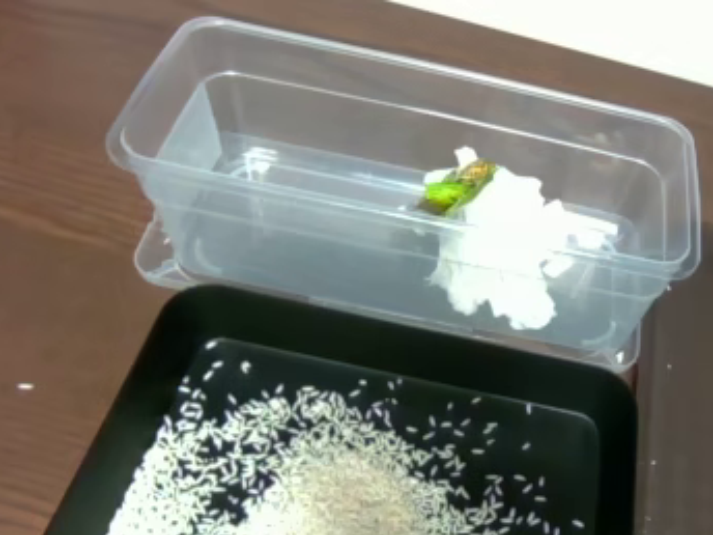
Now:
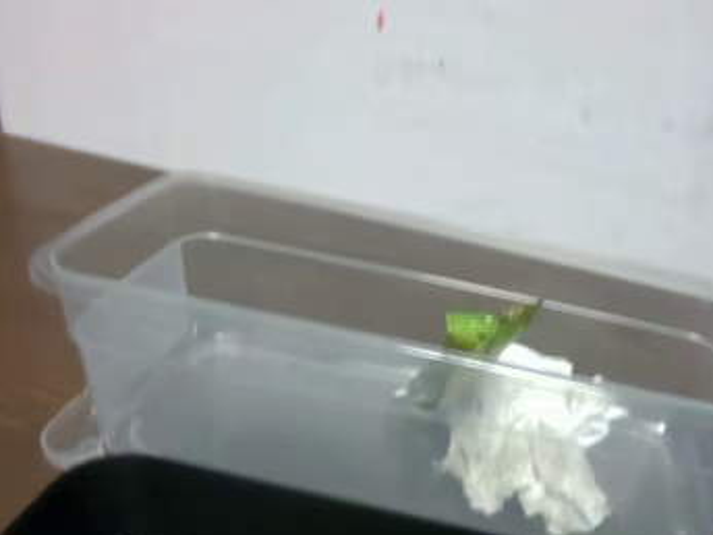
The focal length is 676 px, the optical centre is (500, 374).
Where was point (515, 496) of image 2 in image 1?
[486, 303]
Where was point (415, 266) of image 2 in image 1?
[406, 97]
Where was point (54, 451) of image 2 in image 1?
[145, 270]
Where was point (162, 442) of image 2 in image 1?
[223, 263]
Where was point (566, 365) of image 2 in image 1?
[536, 182]
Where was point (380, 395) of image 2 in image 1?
[381, 240]
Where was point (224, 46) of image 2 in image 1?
out of view
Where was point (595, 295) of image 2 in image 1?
[561, 123]
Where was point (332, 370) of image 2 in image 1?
[344, 224]
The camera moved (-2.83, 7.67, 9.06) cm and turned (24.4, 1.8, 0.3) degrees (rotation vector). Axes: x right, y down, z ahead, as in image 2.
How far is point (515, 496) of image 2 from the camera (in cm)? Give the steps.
Same point in image 1: (486, 303)
Lens distortion: small
Without the rotation = (486, 303) rotated by (-24.4, -1.8, -0.3) degrees = (464, 599)
Parallax in y = 599 - 496 = 103 px
Pixels from centre = 599 - 374 = 225 px
Depth = (focal length · move down - pixels from centre · move ahead) / parallax = (676 · 7.67 - 225 · 9.06) / 103 = (5184.92 - 2038.5) / 103 = 3146.42 / 103 = 30.5 cm
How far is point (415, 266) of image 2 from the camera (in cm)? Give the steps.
Same point in image 1: (406, 97)
Lens distortion: small
Without the rotation = (406, 97) rotated by (-24.4, -1.8, -0.3) degrees = (391, 399)
Parallax in y = 399 - 266 = 133 px
Pixels from centre = 399 - 374 = 25 px
Depth = (focal length · move down - pixels from centre · move ahead) / parallax = (676 · 7.67 - 25 · 9.06) / 133 = (5184.92 - 226.5) / 133 = 4958.42 / 133 = 37.3 cm
